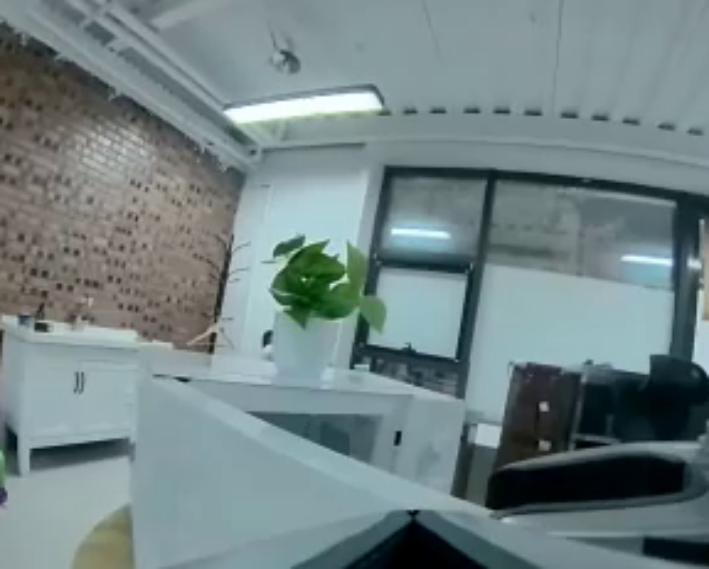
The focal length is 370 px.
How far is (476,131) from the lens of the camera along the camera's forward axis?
275.8 cm

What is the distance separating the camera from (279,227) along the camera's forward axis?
3487 millimetres

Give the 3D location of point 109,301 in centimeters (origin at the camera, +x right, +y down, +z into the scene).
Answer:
(-181.6, 8.4, 260.5)

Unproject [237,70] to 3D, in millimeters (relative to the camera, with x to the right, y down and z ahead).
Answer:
(-947, -1680, 2795)

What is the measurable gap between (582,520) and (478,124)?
10.244 feet

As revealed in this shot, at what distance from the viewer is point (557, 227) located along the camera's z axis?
9.041 feet

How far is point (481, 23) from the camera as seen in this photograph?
75.67 inches

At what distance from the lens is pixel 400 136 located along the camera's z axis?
303.3cm

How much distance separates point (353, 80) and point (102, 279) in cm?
233.3

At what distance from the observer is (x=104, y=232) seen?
8.375 feet

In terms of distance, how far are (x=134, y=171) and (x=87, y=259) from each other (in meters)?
0.750

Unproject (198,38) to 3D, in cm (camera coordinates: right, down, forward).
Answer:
(-115.6, -176.3, 245.4)

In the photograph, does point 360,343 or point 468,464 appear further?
point 360,343

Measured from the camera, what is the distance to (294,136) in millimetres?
3512

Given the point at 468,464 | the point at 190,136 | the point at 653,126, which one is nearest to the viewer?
the point at 468,464

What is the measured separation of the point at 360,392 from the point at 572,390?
1.311m

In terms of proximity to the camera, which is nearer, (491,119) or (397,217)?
(491,119)

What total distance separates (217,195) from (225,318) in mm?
1149

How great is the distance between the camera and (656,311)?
229.4 centimetres

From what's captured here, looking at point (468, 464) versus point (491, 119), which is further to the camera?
point (491, 119)

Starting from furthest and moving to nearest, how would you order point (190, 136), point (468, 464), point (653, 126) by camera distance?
point (190, 136)
point (653, 126)
point (468, 464)

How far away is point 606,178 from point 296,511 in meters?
3.358

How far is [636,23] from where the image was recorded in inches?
58.62
